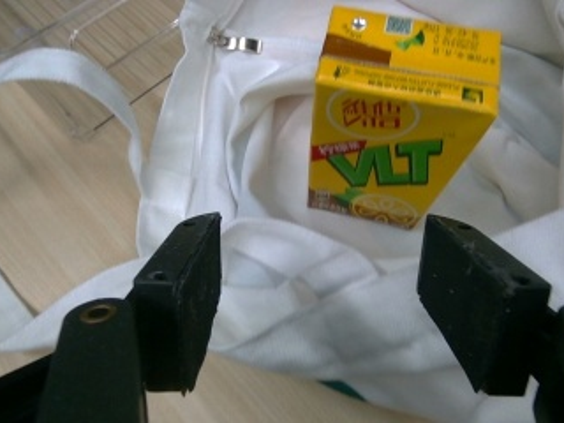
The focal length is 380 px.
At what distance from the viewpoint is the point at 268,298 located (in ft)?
0.515

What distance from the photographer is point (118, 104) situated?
0.627 ft

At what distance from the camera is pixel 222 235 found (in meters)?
0.176

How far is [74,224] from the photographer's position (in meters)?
0.234

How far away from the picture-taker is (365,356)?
13.6 centimetres

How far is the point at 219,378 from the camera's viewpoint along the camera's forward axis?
195 millimetres

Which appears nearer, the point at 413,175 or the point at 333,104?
the point at 333,104

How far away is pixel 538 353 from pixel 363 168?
11.8cm

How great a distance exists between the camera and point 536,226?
0.122 metres

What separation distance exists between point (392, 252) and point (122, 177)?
173 mm

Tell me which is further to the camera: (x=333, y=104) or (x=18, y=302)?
(x=18, y=302)

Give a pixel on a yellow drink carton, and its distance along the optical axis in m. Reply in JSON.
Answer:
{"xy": [399, 115], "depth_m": 0.140}

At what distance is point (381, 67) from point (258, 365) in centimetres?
11.8

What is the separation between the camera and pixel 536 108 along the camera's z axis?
222mm

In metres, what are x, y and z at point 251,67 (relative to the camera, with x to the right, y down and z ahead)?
(-0.020, -0.092, 0.246)

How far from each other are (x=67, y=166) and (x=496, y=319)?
0.261m

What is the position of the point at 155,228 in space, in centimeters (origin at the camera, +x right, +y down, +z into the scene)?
(-7.0, 0.9, 21.3)

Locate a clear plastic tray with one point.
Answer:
(23, 27)

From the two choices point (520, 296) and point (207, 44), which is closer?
point (520, 296)
